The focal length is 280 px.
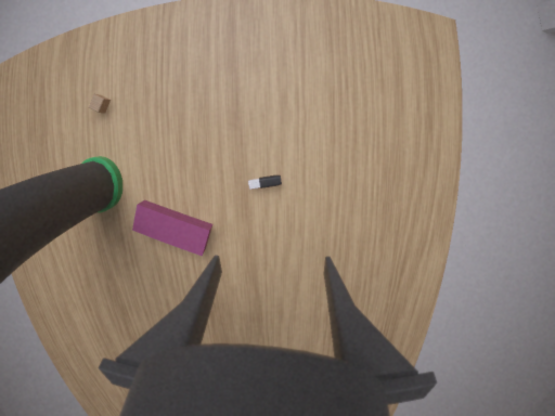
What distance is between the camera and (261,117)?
37.2 centimetres

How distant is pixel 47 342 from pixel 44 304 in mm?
150

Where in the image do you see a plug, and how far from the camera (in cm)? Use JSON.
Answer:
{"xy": [266, 182], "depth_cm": 38.2}

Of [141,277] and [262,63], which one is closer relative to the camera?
[262,63]

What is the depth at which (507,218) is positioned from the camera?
4.036 feet

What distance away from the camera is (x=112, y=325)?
1.510ft

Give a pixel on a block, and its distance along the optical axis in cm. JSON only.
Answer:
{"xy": [171, 226], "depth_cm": 37.9}

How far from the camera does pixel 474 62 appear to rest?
100.0cm

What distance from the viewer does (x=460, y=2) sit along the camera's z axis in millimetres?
910

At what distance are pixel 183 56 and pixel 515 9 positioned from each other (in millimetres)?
1928

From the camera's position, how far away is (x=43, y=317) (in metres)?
0.46

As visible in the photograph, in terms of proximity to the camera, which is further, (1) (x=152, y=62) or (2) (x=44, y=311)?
(2) (x=44, y=311)

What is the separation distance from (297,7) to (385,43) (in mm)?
143

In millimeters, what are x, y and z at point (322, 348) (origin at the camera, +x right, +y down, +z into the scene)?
(88, 274, 485)

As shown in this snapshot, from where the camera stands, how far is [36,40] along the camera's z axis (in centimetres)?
87.0

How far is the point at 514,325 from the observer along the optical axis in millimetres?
1493

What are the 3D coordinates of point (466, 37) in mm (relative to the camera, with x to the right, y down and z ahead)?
(951, -858, 964)

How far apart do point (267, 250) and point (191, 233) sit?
0.12 metres
